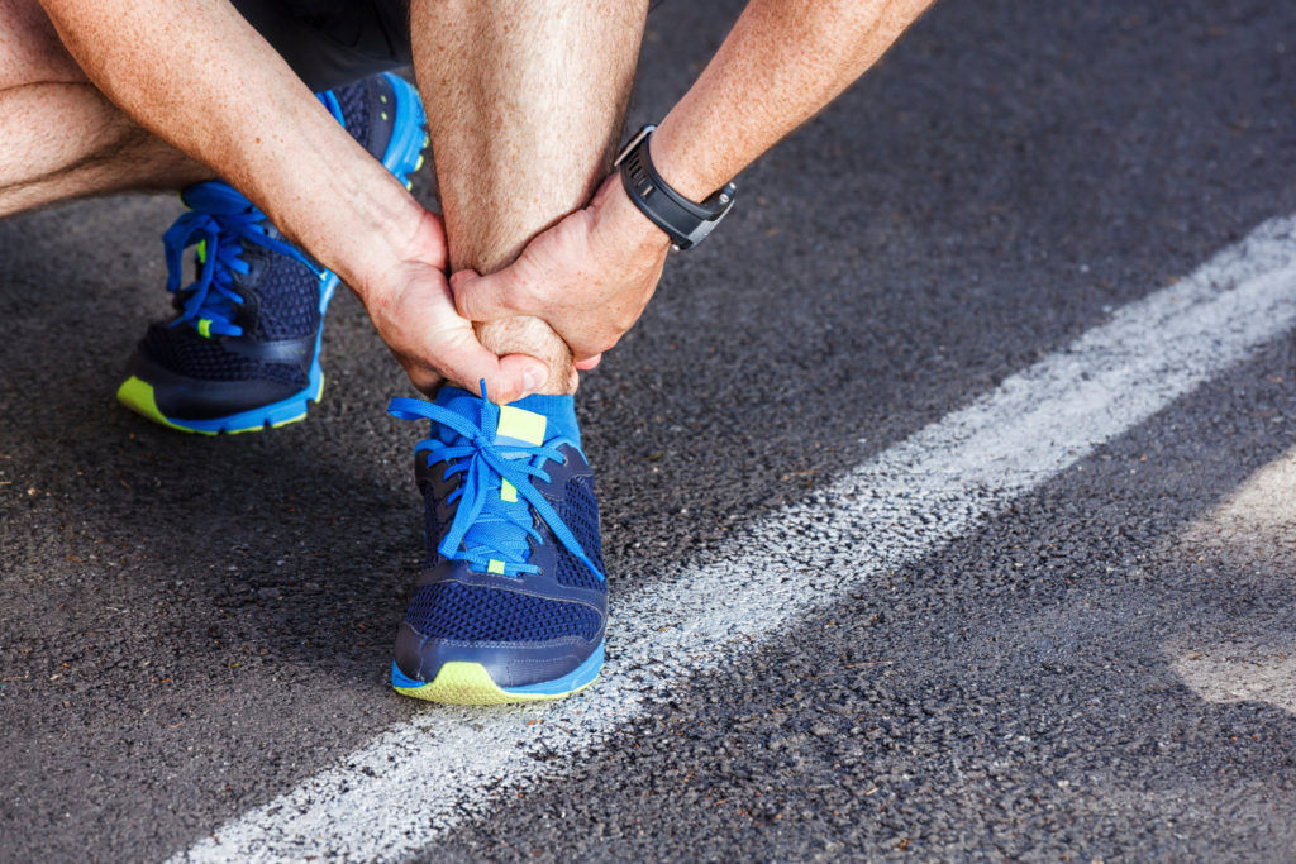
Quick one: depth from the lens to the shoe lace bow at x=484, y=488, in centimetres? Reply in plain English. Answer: The range from the camera to the shoe lace bow at x=484, y=488 is 101.4 cm.
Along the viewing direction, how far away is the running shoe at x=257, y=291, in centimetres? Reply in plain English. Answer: The distance from the camera to the running shoe at x=257, y=291 is 120.8 cm.
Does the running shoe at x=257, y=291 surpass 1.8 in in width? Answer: Yes.
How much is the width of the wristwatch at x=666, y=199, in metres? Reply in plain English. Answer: Measured across, the wristwatch at x=666, y=199 comes to 0.043 m.
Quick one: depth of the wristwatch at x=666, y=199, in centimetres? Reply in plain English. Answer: The wristwatch at x=666, y=199 has a depth from the camera of 101.1 cm.
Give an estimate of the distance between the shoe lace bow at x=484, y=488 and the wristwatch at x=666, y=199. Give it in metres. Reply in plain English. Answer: From the shoe lace bow at x=484, y=488 to the wristwatch at x=666, y=199 it is 0.175 m.
